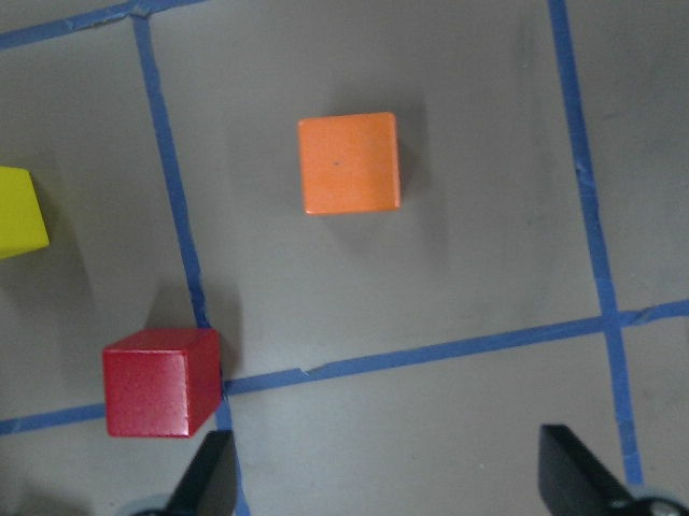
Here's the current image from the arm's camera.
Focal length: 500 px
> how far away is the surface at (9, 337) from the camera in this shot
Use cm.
32.2 cm.
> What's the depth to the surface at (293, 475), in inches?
12.6 in.
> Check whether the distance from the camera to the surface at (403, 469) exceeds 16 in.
No.
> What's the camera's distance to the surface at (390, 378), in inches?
12.2 in.
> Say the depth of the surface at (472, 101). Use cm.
29.4 cm.
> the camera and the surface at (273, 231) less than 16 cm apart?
No.
